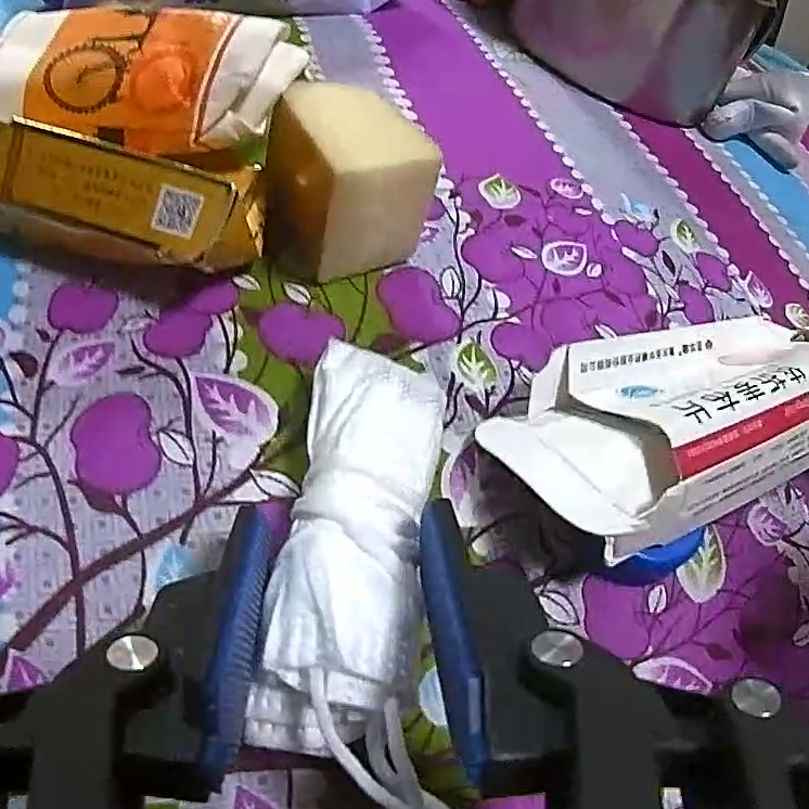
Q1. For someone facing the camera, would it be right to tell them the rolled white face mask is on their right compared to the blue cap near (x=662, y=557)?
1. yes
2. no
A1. 1. yes

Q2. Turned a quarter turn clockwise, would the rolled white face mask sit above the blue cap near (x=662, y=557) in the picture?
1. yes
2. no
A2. 1. yes

